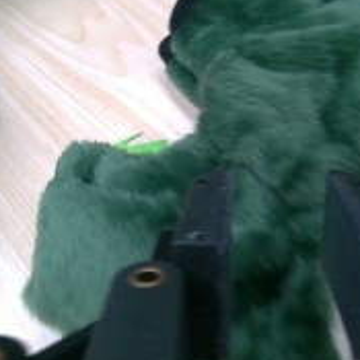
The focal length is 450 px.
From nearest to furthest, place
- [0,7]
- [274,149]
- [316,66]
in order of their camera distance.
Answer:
[274,149]
[316,66]
[0,7]

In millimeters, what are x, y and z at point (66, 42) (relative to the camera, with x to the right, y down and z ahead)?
(-63, -78, 260)

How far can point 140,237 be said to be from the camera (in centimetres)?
10.0

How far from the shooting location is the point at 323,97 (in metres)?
0.142

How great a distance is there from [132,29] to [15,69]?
0.067m

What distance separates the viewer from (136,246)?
0.327ft

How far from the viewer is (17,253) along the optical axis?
18.8cm

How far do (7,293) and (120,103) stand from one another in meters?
0.099

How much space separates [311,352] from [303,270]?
2.1 centimetres

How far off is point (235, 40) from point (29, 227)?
4.48 inches

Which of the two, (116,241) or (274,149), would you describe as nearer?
(116,241)

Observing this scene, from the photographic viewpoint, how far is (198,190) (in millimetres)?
92

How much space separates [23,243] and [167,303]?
0.140 meters

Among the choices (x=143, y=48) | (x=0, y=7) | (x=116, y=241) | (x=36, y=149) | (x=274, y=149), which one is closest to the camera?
(x=116, y=241)

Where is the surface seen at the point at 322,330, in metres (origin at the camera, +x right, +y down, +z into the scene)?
(0.033, 0.035, 0.101)

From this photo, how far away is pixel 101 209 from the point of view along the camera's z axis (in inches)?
4.20

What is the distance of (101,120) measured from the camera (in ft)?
0.723

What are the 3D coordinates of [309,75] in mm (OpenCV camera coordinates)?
(45, -36, 149)

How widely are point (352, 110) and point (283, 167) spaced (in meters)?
0.036

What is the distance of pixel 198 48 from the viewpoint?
0.196 meters

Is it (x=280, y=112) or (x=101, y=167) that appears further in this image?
(x=280, y=112)

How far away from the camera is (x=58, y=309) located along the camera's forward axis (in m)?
0.109

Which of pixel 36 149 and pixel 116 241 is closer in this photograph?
pixel 116 241
